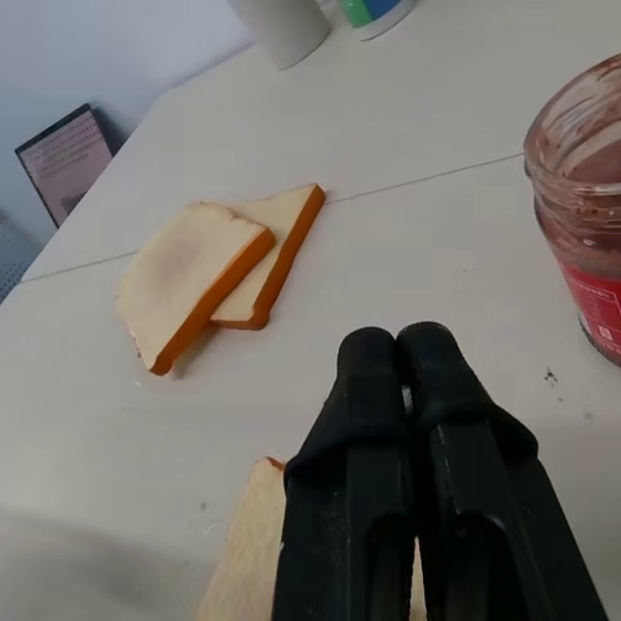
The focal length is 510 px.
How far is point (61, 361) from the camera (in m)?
0.432
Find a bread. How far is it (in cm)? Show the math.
Pixel: (177, 278)
Endpoints: (132, 336), (235, 215)
Span in the image = √((235 − 132)² + (336 − 215)²) = 159 px
Physical span ≈ 10.4 cm
Depth = focal length × physical span / span in the image = 510 × 10.4 / 159 = 33.4 cm
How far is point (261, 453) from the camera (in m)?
0.235
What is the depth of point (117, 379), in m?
0.356
